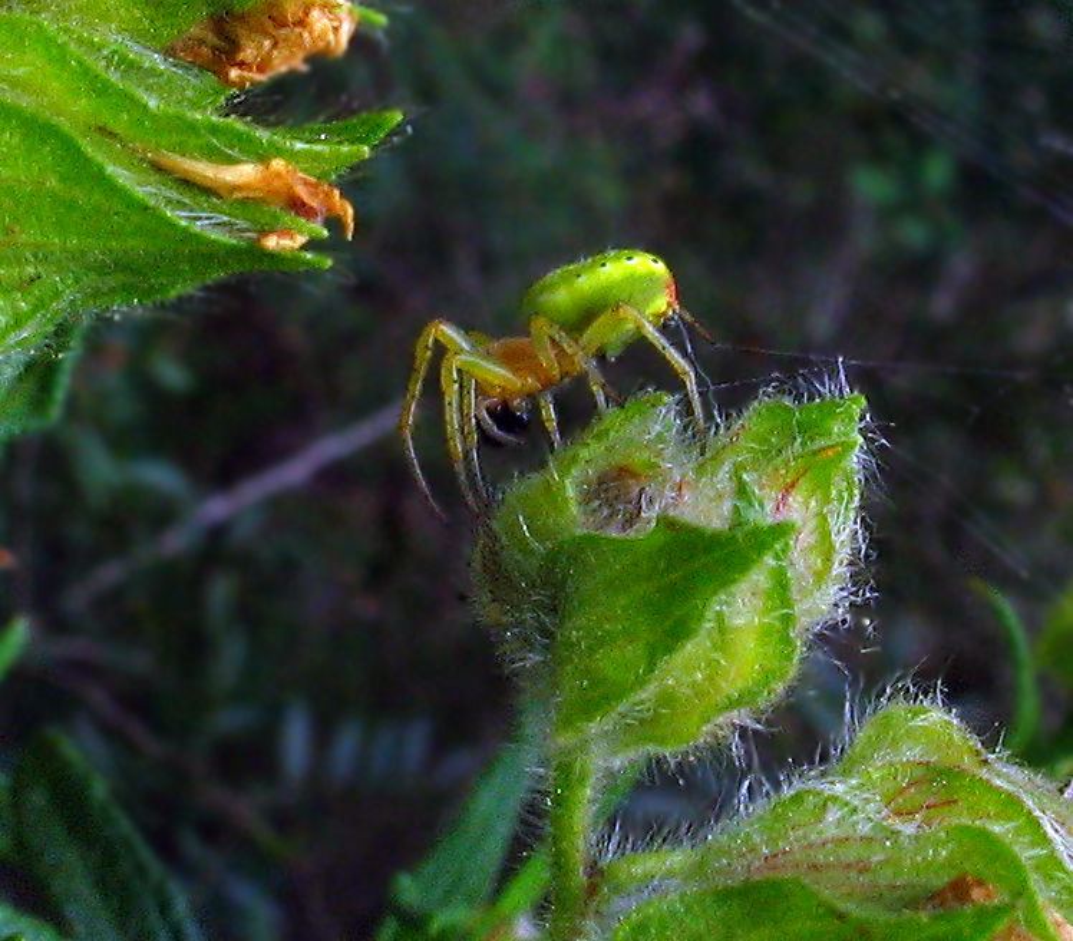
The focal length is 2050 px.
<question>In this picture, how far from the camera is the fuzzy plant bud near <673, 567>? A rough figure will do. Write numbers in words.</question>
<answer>sixty-five millimetres</answer>
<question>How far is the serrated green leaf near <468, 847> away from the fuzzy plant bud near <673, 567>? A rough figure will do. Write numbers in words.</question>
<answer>twenty-four millimetres</answer>
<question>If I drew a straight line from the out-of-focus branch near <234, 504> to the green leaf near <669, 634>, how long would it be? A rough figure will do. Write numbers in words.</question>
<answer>sixty-nine millimetres</answer>
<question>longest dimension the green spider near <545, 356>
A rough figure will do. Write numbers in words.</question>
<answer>thirteen millimetres</answer>
